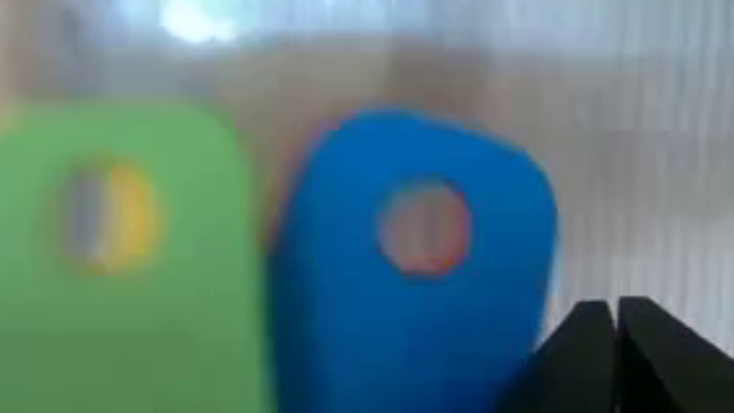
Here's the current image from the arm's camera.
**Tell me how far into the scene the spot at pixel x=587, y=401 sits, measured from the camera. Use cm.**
7 cm.

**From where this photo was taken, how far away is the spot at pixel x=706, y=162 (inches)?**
5 in.

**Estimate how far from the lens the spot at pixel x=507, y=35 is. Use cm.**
14 cm.

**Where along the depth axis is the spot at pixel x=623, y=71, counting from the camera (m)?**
0.13 m.

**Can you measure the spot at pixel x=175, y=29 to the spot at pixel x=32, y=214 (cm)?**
6 cm.

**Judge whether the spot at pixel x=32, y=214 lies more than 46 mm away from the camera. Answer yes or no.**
Yes.

